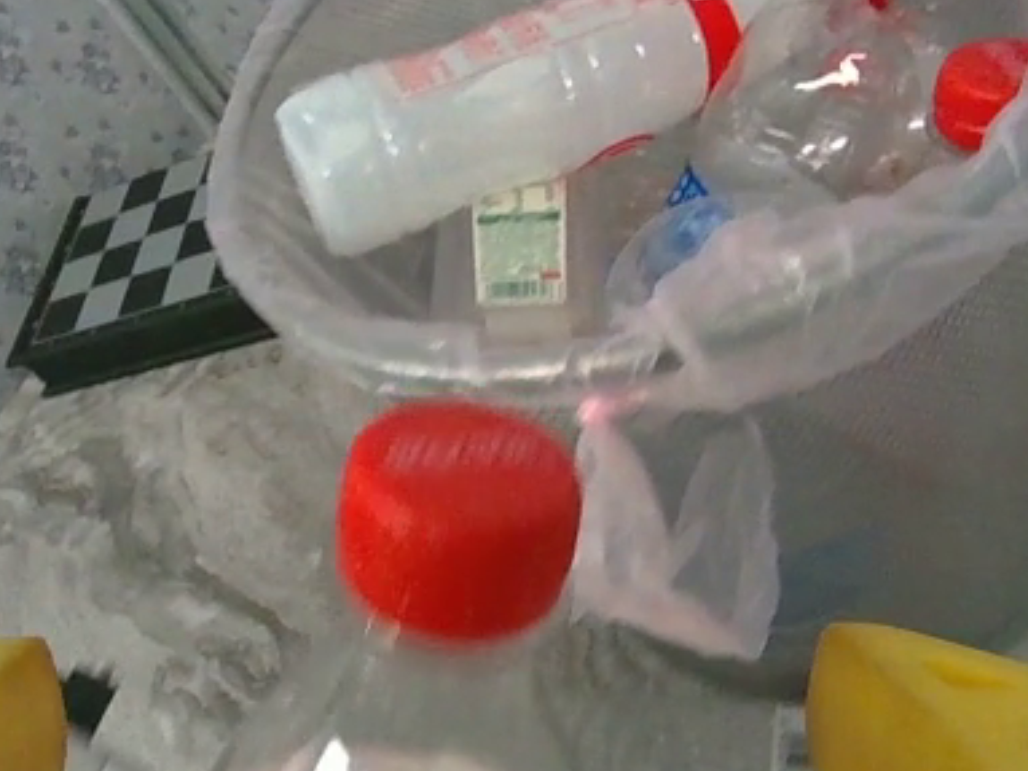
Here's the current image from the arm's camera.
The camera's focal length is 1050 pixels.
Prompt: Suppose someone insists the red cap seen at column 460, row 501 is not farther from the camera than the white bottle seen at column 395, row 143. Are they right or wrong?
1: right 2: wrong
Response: 1

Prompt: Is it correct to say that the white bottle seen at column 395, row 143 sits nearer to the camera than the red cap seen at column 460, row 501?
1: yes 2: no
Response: 2

